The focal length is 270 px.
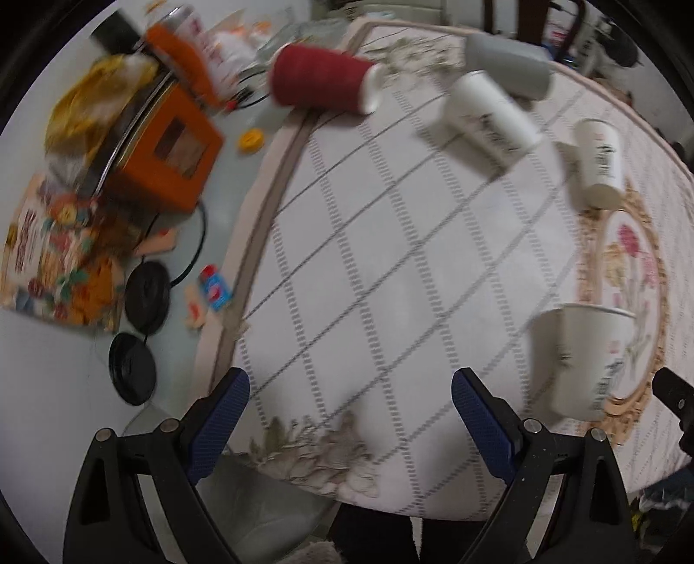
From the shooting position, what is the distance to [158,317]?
24.0 centimetres

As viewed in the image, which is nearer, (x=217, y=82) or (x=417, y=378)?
(x=417, y=378)

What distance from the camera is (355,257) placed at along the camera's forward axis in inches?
8.76

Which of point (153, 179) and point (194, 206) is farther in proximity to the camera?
point (194, 206)

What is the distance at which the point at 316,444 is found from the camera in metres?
0.20

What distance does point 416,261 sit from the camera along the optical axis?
214 mm

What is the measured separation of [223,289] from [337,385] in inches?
5.34

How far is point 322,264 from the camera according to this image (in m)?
0.23

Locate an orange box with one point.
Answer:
[167,148]

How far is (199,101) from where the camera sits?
0.27m

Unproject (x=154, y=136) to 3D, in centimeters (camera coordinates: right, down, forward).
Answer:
(-19.0, -15.4, 17.3)

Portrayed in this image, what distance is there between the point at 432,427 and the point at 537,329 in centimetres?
12.4

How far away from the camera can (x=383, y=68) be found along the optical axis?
7.91 inches

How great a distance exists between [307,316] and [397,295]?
0.249 feet

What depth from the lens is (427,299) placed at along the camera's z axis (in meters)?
0.21

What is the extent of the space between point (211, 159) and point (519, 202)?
34.9cm

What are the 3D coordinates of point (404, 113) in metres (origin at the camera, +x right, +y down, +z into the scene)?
(0.061, -0.200, 0.241)

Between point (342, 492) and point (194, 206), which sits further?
point (194, 206)
